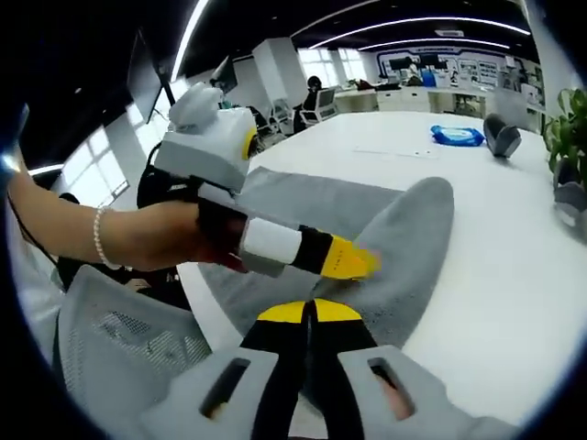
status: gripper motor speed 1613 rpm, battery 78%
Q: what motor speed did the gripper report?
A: The gripper reported a motor speed of 1613 rpm.
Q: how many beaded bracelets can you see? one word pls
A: One
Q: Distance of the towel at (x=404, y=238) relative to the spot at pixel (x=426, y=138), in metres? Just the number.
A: 0.49
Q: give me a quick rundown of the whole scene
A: A wide-angle view of a white table in an open office, with a grey cloth partly folded over on it. A person's arm on the left is holding a white and black gripper device with yellow tips, and a second yellow-tipped gripper is in the foreground. Office chairs, desks and windows are in the background, with a plant on the right.
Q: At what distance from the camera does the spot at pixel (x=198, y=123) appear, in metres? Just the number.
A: 0.11
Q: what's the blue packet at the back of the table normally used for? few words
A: Probably wiping things clean, it looks like a wipes pack.
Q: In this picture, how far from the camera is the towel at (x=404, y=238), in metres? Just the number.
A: 0.20
